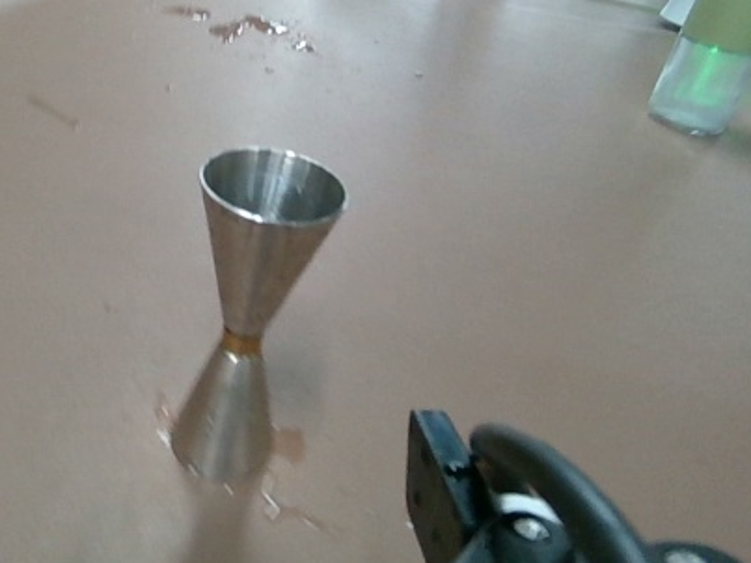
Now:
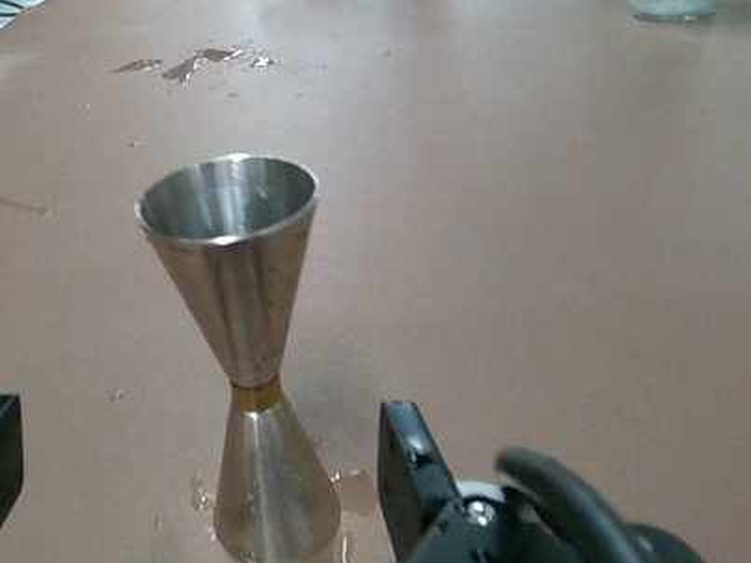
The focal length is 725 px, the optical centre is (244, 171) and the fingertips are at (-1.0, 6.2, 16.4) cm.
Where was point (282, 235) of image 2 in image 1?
[309, 230]
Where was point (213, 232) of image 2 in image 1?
[251, 206]
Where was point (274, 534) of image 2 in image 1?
[219, 455]
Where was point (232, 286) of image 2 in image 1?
[256, 255]
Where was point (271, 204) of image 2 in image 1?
[302, 199]
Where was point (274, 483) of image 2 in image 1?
[233, 417]
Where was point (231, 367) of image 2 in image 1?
[229, 315]
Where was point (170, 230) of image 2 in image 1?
[220, 193]
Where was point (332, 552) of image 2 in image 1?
[257, 483]
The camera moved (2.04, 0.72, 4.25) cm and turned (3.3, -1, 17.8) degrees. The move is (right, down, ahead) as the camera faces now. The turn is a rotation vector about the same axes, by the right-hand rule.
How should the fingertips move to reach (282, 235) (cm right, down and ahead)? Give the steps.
Same point in image 1: (309, 230)
Lens distortion: small
Corrected for the turn = (309, 230) rotated by (-3.3, 1, -17.8) degrees = (343, 247)
Parallax in x = 343 - 282 = 61 px
Pixels from centre = 343 - 244 = 99 px
Depth = (focal length · move right - pixels from centre · move ahead) / parallax = (725 · 2.04 - 99 · 4.25) / 61 = (1479 - 420.75) / 61 = 1058.25 / 61 = 17.3 cm
Right of the camera = (x - centre x) · depth / focal length = (282 - 244) · 17.3 / 725 = 0.9 cm
Down from the camera = (y - centre y) · depth / focal length = (235 - 171) · 17.3 / 725 = 1.5 cm
Offset = (right, down, depth) - fingertips = (0.9, 1.5, 17.3) - (-1.0, 6.2, 16.4) = (1.9, -4.7, 0.9) cm
Would the fingertips close on that exact spot? no
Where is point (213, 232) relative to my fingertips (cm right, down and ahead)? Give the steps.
Same point in image 1: (251, 206)
Lens distortion: small
Corrected for the turn = (251, 206) rotated by (-3.3, 1, -17.8) degrees = (280, 242)
Parallax in x = 280 - 213 = 67 px
Pixels from centre = 280 - 244 = 36 px
Depth = (focal length · move right - pixels from centre · move ahead) / parallax = (725 · 2.04 - 36 · 4.25) / 67 = (1479 - 153) / 67 = 1326 / 67 = 19.8 cm
Right of the camera = (x - centre x) · depth / focal length = (213 - 244) · 19.8 / 725 = -0.8 cm
Down from the camera = (y - centre y) · depth / focal length = (232 - 171) · 19.8 / 725 = 1.7 cm
Offset = (right, down, depth) - fingertips = (-0.8, 1.7, 19.8) - (-1.0, 6.2, 16.4) = (0.2, -4.5, 3.4) cm
Would the fingertips close on that exact spot? no
